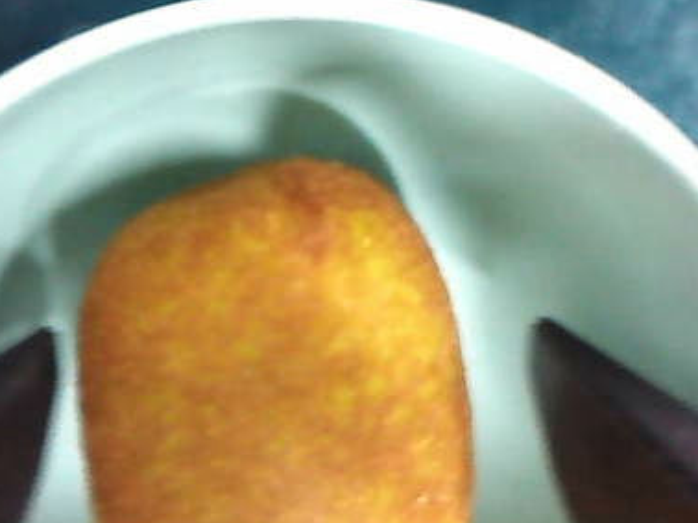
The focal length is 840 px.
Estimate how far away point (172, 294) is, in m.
0.11
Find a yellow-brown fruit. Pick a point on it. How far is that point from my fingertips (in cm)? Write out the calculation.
Where the fingertips would meet: pixel (304, 346), depth ≈ 12.3 cm
Yellow-brown fruit: pixel (272, 376), depth ≈ 10.3 cm
Forward = object depth - fingertip depth = 10.3 - 12.3 = -2.0 cm
Right of the fingertips ≈ -0.4 cm
Down from the fingertips ≈ -0.1 cm
Distance = √(forward² + right² + down²) = √((-2.0)² + (-0.4)² + (-0.1)²) = 2.0 cm
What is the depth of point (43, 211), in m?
0.13
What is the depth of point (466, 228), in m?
0.14
